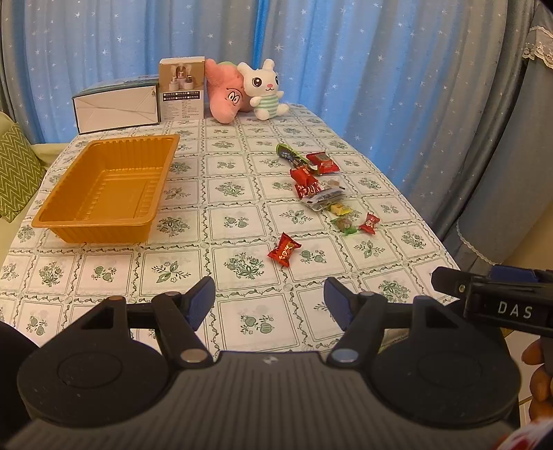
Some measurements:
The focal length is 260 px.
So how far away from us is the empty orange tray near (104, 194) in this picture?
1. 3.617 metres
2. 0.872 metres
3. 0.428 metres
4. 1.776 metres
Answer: 3.
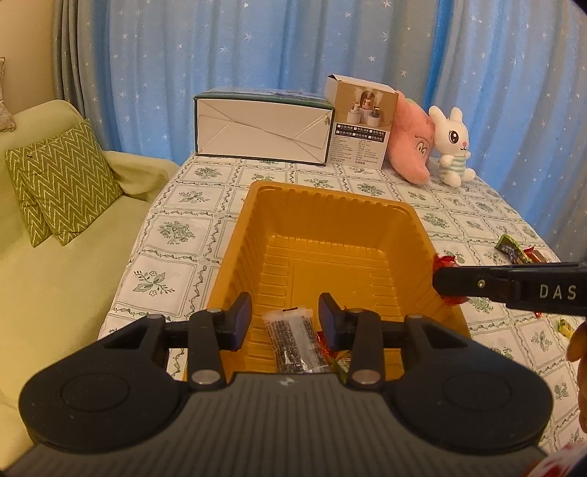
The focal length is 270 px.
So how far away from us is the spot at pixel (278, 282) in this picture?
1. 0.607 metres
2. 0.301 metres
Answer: 2.
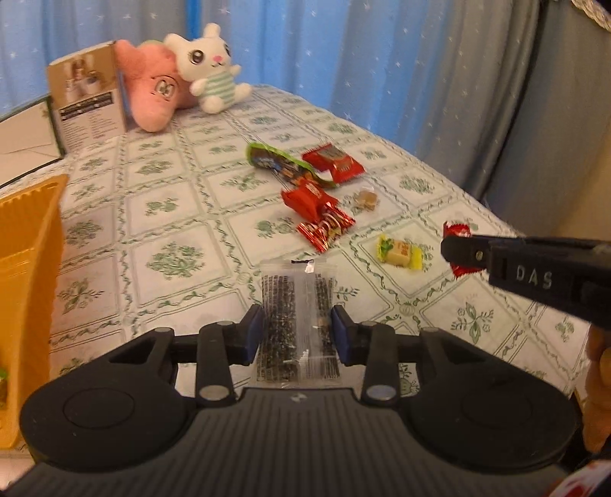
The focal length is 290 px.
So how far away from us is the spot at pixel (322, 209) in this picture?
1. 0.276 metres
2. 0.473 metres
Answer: 1.
